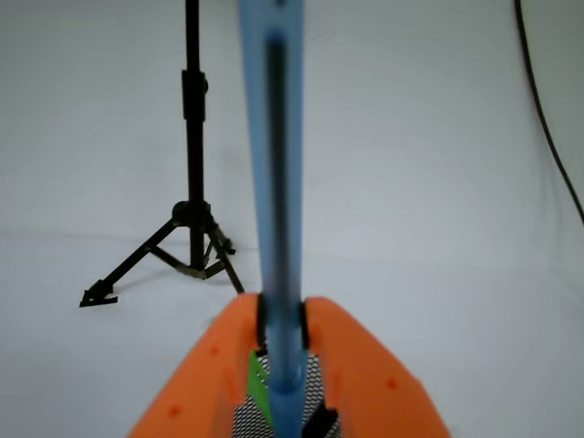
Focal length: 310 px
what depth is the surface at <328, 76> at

0.369 m

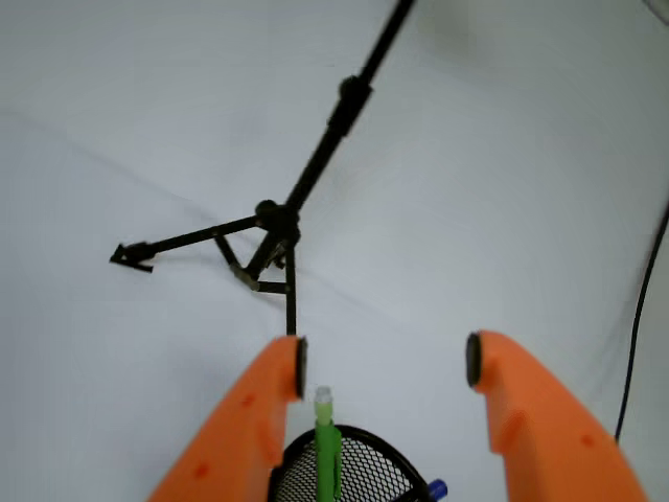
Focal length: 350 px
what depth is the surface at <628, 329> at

0.469 m

